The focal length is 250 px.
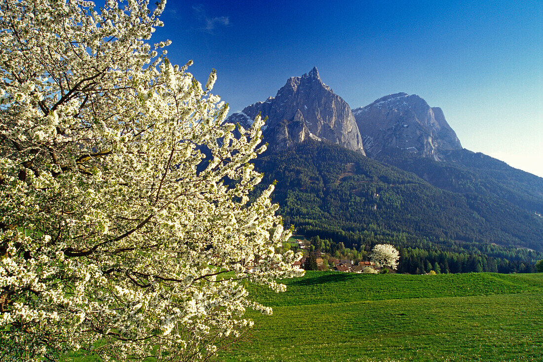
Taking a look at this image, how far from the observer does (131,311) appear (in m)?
4.75

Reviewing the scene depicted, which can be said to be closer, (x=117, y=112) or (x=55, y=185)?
(x=55, y=185)

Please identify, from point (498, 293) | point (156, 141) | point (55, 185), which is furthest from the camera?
point (498, 293)

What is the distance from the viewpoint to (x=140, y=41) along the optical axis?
7559mm

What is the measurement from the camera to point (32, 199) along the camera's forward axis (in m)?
4.70

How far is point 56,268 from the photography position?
461cm

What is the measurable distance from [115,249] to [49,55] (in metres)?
5.56

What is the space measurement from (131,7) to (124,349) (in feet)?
30.8

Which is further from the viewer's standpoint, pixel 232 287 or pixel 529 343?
pixel 529 343

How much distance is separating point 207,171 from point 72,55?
4.65m

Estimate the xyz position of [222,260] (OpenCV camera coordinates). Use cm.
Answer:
(-129, 208, 646)

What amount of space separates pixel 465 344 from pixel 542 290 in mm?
25935

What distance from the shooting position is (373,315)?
25453 mm

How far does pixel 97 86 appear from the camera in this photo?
23.6 ft

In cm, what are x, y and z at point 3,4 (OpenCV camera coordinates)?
(-654, -430, 600)

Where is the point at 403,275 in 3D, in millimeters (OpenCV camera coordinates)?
(23910, 17117, 44562)

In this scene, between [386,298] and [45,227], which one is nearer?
[45,227]

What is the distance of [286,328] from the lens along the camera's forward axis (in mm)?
23656

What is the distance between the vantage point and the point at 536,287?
32875 millimetres

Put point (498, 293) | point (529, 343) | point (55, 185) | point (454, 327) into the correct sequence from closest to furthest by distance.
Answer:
point (55, 185)
point (529, 343)
point (454, 327)
point (498, 293)

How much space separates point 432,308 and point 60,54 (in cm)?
3396

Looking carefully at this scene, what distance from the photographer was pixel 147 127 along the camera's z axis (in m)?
6.24

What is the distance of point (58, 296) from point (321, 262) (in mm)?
79614
